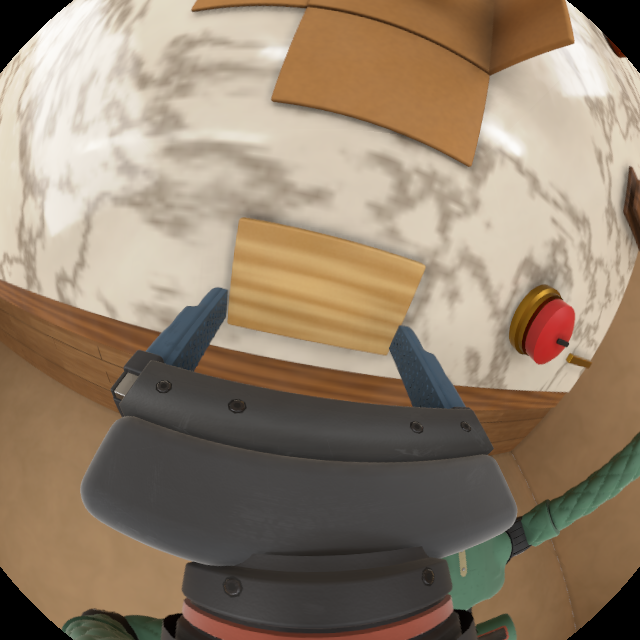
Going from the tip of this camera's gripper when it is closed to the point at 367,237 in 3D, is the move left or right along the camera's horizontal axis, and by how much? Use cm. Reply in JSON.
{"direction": "right", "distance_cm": 3.6}

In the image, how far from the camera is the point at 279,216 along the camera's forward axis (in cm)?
14.6

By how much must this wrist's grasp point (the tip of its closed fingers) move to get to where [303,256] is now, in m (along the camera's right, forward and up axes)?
(-0.007, -0.001, 0.041)

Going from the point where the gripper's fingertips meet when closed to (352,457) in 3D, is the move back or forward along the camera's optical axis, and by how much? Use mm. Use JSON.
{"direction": "back", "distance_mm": 102}

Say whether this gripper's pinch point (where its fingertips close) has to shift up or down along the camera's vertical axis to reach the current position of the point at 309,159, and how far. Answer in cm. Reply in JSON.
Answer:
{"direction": "up", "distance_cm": 10.0}

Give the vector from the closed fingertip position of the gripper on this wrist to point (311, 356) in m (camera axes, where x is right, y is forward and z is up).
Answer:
(-0.003, 0.048, -0.030)

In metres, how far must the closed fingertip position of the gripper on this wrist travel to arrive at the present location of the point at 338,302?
0.026

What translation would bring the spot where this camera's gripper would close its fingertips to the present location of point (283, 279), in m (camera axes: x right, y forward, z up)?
(-0.020, 0.007, 0.027)

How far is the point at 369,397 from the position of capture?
0.242m

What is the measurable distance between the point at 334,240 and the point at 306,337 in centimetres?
7.4

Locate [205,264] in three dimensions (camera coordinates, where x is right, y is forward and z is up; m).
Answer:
(-0.083, 0.159, 0.040)

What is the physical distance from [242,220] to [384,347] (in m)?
0.140

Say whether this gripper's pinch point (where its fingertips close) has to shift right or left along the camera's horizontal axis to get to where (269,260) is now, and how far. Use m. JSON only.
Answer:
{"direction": "left", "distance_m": 0.029}

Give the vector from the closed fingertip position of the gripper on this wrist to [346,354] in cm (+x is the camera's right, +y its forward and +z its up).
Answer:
(2.6, 4.8, -2.8)

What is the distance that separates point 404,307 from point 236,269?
0.122m

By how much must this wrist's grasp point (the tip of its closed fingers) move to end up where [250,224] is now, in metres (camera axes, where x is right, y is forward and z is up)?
(-0.039, -0.012, 0.060)

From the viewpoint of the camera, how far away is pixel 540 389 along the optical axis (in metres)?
0.253

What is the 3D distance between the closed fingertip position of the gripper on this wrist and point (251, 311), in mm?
49

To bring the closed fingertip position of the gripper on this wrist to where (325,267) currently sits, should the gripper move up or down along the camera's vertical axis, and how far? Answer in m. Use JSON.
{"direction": "up", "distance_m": 0.035}

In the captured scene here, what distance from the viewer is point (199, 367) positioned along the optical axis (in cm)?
21.9
